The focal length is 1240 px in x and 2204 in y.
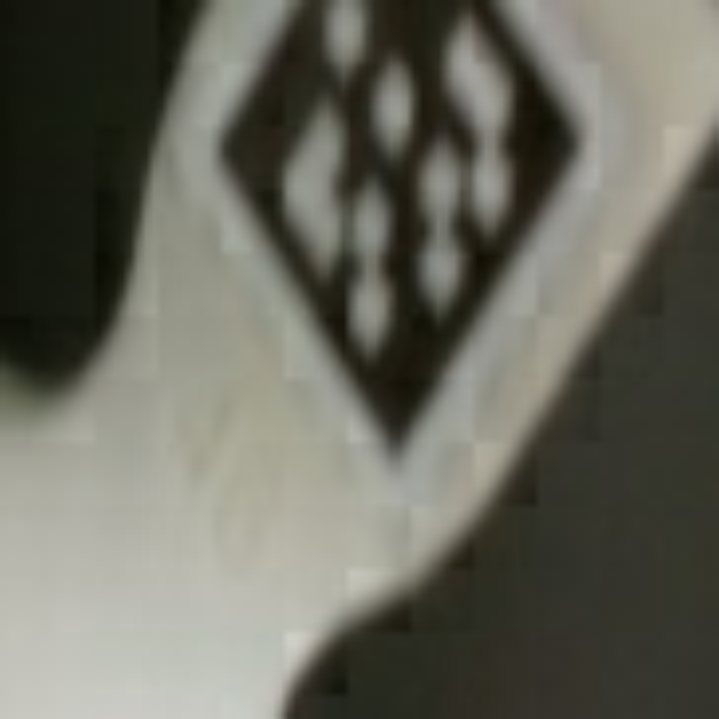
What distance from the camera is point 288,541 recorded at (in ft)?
0.305

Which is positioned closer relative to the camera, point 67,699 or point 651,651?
point 67,699

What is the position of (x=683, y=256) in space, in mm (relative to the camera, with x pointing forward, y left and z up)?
(170, -42, 8)

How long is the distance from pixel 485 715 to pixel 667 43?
0.083m

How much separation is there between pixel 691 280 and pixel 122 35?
0.080m

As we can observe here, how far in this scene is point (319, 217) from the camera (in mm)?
91

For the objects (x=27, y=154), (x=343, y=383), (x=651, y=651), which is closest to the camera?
(x=343, y=383)

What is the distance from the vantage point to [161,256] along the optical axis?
0.303ft

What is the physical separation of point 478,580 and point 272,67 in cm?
7.8

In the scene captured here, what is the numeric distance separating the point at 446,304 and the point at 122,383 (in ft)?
0.084

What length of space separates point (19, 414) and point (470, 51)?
0.038 metres

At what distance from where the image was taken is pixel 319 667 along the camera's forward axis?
5.94 inches

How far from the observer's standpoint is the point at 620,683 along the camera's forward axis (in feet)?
0.558

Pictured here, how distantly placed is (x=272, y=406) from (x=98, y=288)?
50 millimetres

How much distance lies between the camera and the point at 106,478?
0.320 feet

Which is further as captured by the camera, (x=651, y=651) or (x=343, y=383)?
(x=651, y=651)

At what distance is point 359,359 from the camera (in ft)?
0.299

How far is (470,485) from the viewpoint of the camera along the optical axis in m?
0.091

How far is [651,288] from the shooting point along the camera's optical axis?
16.8 centimetres

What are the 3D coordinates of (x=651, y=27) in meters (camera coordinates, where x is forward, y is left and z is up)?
(0.087, -0.020, 0.013)

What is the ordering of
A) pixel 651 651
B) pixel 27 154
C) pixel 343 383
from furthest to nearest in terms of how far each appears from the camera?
pixel 651 651, pixel 27 154, pixel 343 383

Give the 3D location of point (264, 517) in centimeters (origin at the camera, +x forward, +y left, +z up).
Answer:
(9.3, 0.7, -0.7)
